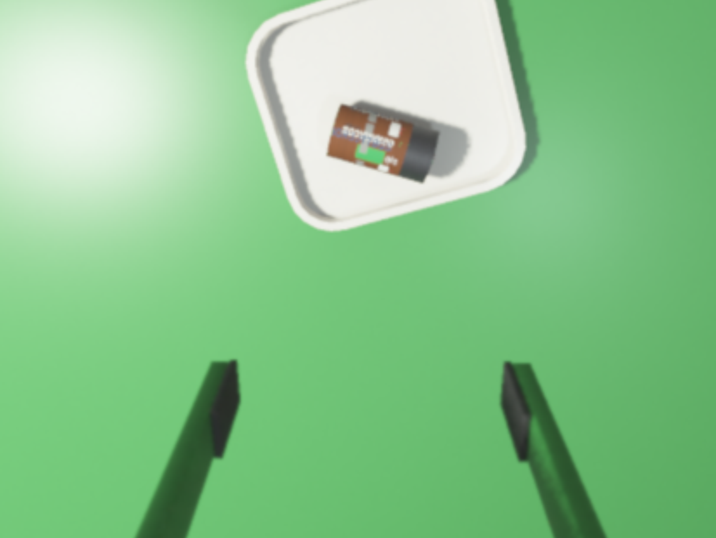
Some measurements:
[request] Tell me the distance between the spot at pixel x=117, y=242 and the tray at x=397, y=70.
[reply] 8.7 inches
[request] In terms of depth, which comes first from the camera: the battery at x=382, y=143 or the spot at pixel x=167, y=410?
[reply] the battery at x=382, y=143
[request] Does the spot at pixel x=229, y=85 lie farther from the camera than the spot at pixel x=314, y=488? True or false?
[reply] false
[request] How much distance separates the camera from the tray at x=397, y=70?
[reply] 14.5 inches
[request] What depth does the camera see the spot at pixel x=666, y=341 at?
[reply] 16.4 inches
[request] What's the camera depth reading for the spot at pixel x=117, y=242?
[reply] 16.5 inches
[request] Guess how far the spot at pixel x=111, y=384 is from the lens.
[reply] 17.9 inches
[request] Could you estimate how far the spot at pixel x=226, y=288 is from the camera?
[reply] 16.7 inches
